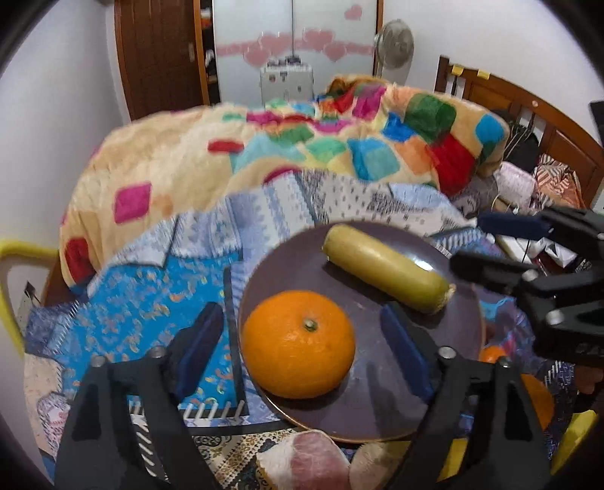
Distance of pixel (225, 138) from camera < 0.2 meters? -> No
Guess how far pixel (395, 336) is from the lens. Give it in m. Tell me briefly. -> Pixel (395, 336) has a depth from the camera of 0.084 meters.
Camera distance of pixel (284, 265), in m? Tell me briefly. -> From the lens, pixel (284, 265) is about 0.199 meters away.
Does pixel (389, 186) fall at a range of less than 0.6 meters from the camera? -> Yes
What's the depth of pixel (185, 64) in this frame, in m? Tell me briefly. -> The z-distance from the camera to pixel (185, 64) is 1.536 meters.
